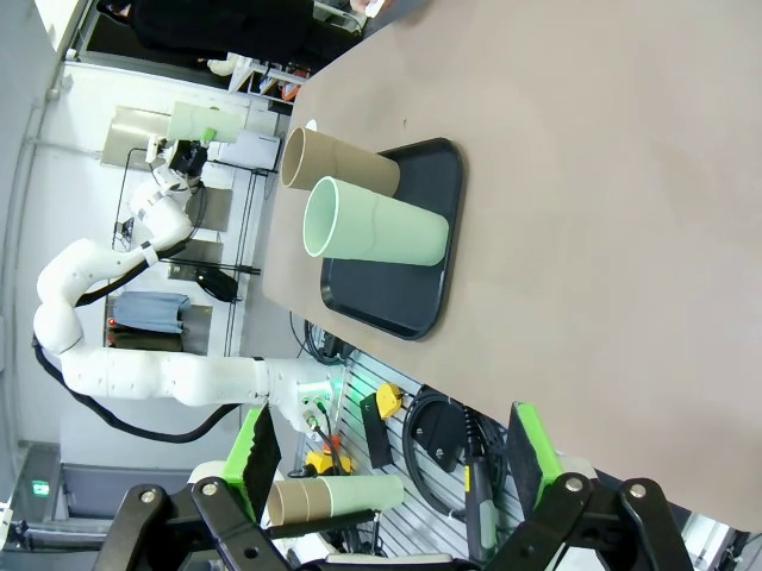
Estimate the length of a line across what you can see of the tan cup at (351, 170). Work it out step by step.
True size ≈ 17.1 cm
Edge pixels: (283, 154), (397, 182)
Size in the image = √((397 - 283)² + (182 - 154)²) = 117 px
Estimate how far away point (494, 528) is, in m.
0.541
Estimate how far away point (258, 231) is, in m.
4.179
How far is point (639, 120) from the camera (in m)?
0.311
